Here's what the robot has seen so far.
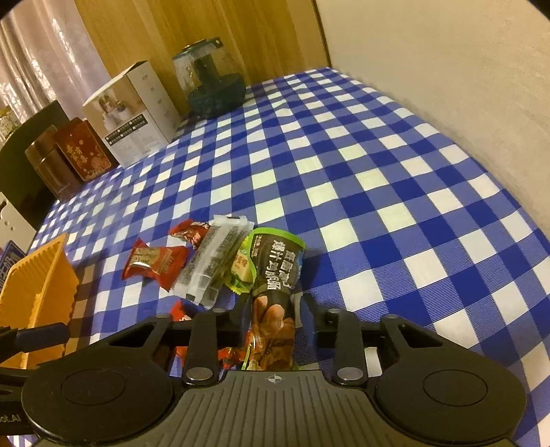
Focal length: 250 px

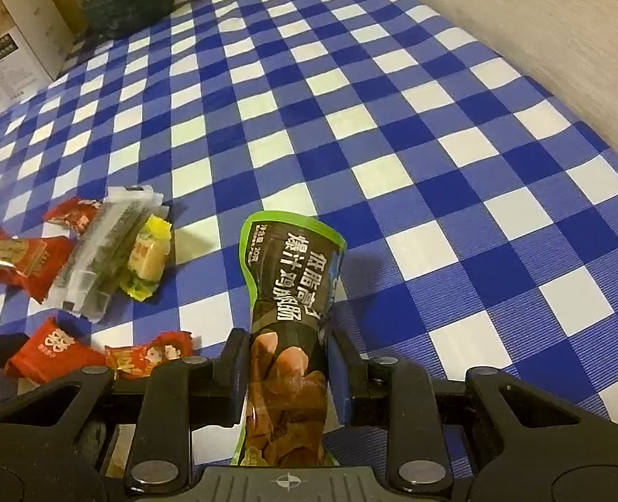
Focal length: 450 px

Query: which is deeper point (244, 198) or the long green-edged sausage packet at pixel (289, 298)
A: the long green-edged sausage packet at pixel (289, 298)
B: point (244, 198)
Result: B
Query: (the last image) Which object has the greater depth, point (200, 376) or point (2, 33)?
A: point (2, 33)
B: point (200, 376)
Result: A
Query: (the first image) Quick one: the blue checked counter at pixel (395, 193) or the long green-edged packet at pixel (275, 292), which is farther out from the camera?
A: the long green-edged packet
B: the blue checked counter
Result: B
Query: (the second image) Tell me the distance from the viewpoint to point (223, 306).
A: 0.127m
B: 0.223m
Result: B
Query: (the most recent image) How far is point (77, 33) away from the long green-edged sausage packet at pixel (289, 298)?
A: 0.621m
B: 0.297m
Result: A
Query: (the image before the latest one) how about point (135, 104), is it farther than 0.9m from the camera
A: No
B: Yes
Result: A
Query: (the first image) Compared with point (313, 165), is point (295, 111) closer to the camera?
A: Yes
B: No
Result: B
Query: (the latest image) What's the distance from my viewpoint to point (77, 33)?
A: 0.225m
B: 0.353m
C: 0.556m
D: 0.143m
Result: C
